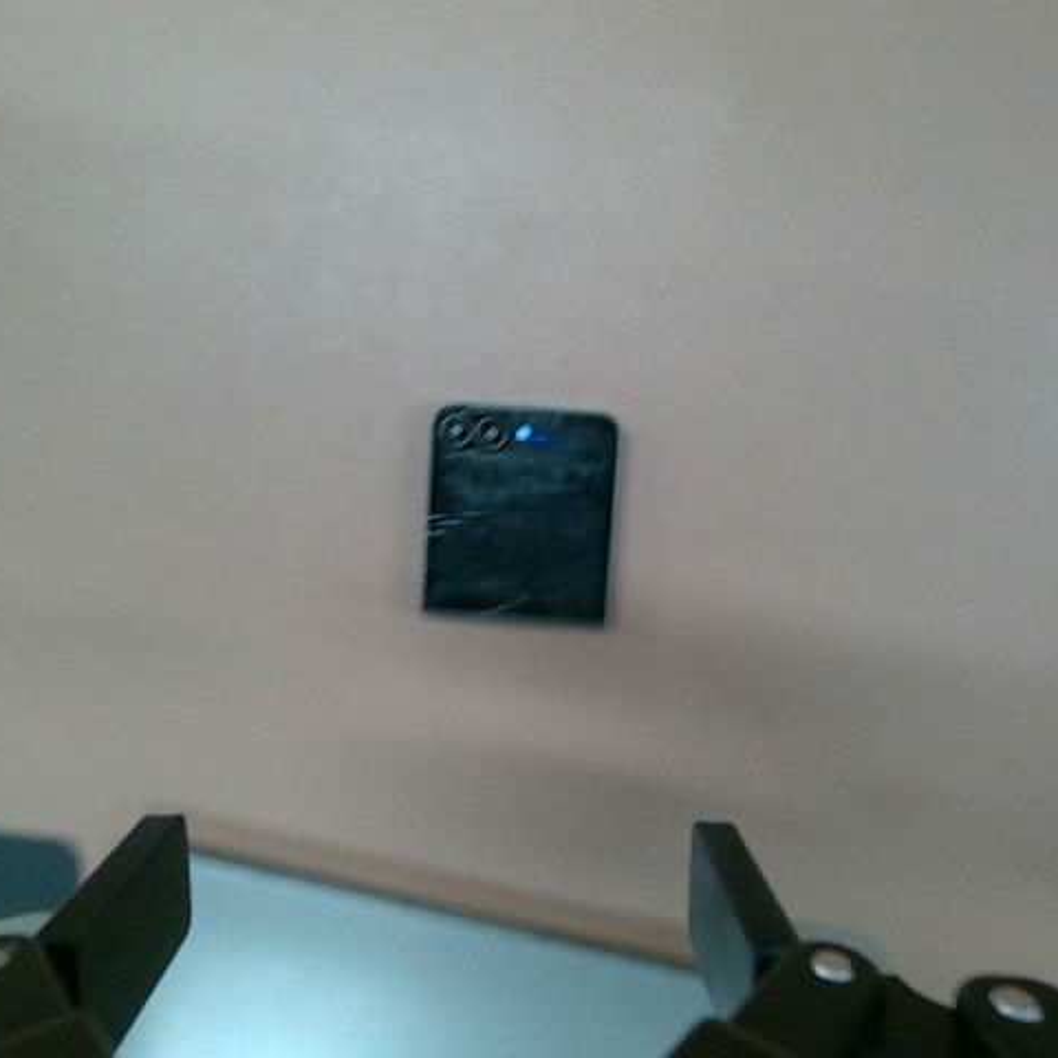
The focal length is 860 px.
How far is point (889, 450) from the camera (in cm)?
32.3
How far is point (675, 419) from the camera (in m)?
0.327
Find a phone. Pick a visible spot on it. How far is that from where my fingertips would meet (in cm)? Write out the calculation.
Where the fingertips would meet: at (447, 843), depth ≈ 16.4 cm
Phone: at (521, 474), depth ≈ 33.0 cm
Forward = object depth - fingertip depth = 33.0 - 16.4 = 16.6 cm
Right of the fingertips ≈ 1.8 cm
Down from the fingertips ≈ -8.2 cm
Total distance = √(forward² + right² + down²) = √(16.6² + 1.8² + (-8.2)²) = 18.6 cm
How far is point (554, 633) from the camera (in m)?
0.341
